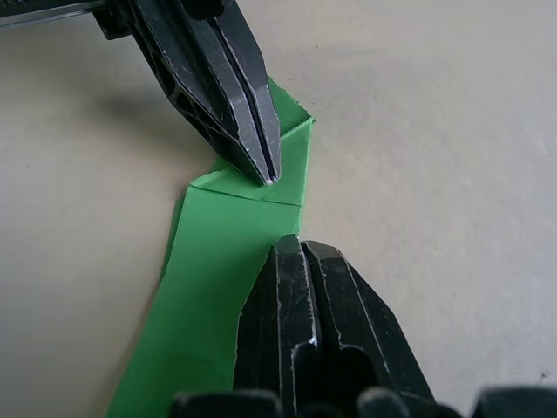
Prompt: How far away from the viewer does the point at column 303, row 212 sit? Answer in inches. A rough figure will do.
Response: 5

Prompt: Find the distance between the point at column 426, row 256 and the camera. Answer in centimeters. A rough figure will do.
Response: 11

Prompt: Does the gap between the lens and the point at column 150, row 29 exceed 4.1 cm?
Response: yes

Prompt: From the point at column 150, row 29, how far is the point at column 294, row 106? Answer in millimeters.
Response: 62

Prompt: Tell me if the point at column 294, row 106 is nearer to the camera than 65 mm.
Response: no

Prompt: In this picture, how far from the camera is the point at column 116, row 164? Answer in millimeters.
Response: 120

